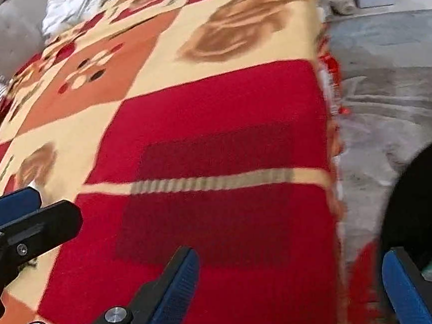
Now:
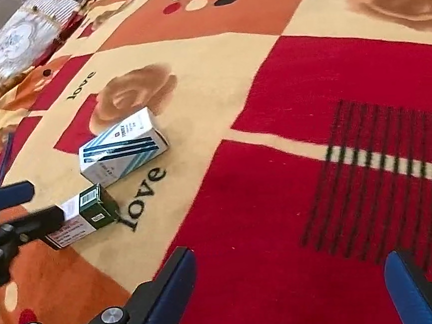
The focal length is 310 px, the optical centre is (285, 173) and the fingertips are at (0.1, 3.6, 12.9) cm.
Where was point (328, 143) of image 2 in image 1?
[135, 180]
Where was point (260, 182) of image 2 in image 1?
[95, 219]
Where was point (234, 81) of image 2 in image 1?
[90, 145]
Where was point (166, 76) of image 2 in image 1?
[52, 152]
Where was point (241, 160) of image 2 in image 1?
[85, 206]
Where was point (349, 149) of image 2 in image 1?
[147, 181]
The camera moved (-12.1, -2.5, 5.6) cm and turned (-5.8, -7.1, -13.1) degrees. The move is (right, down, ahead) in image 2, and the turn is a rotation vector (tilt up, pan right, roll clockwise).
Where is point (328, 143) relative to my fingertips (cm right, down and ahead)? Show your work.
Match in image 1: (135, 180)
Lens distortion: too large to triangulate
Depth: about 20.1 cm
Right of the camera = (x - centre x) * depth / focal length = (328 - 285) * 20.1 / 310 = 2.8 cm
Down from the camera = (y - centre y) * depth / focal length = (143 - 173) * 20.1 / 310 = -1.9 cm
Offset = (right, down, depth) - fingertips = (2.8, -1.9, 20.1) - (0.1, 3.6, 12.9) = (2.7, -5.5, 7.2) cm
Is that point where the fingertips would close? no
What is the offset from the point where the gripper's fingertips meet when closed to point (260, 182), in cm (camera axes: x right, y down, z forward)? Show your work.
Match in image 1: (95, 219)
Lens distortion: too large to triangulate
Depth: about 19.6 cm
Right of the camera = (x - centre x) * depth / focal length = (260 - 285) * 19.6 / 310 = -1.6 cm
Down from the camera = (y - centre y) * depth / focal length = (182 - 173) * 19.6 / 310 = 0.6 cm
Offset = (right, down, depth) - fingertips = (-1.6, 0.6, 19.6) - (0.1, 3.6, 12.9) = (-1.7, -3.0, 6.7) cm
Is that point where the fingertips would close? no
